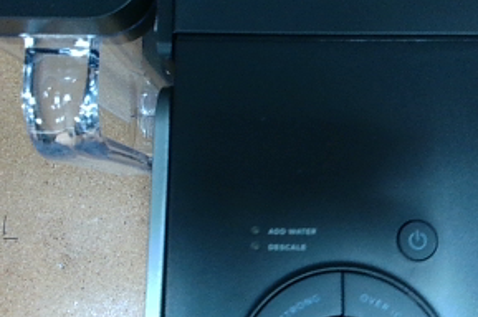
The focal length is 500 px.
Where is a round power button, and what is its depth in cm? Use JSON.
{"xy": [417, 238], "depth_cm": 15.7}
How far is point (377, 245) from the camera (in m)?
0.157
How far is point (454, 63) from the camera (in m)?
0.166
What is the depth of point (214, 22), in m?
0.166
